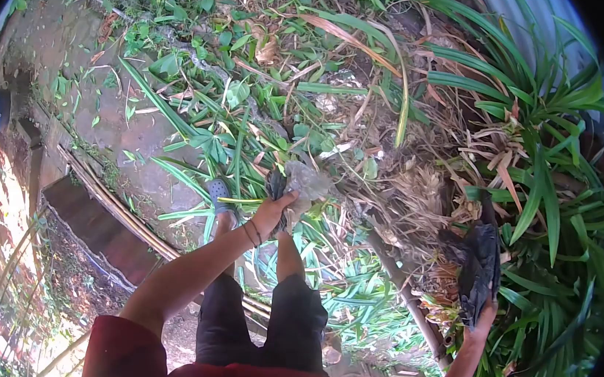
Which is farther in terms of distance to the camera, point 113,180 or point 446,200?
point 113,180

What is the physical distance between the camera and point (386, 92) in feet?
2.40

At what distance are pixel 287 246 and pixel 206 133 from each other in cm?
61.1

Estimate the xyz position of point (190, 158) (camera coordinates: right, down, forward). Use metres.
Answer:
(-0.539, -0.153, 1.002)

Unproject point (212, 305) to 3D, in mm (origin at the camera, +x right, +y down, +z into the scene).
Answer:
(-280, 366, 599)

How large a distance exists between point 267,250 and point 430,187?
90.6 centimetres

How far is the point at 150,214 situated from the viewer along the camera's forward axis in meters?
1.11

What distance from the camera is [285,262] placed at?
2.740 ft

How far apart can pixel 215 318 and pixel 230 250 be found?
0.36 meters

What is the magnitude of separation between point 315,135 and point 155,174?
856 mm

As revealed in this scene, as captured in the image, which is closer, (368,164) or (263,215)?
(263,215)

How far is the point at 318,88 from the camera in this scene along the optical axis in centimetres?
74.2

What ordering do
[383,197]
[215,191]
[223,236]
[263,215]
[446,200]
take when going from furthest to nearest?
1. [215,191]
2. [383,197]
3. [446,200]
4. [263,215]
5. [223,236]

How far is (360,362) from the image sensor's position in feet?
6.07

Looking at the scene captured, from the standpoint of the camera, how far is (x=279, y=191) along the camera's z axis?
19.07 inches

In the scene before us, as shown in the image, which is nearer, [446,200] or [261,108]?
[446,200]

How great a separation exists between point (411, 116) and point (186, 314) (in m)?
1.81

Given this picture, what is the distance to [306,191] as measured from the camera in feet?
1.67

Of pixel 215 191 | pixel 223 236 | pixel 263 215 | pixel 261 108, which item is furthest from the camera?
pixel 215 191

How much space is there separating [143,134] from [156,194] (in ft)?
1.12

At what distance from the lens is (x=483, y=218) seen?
1.440ft

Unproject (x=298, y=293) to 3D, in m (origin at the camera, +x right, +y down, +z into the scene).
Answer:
(-0.008, 0.327, 0.650)

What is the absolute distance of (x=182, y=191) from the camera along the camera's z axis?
1075 mm
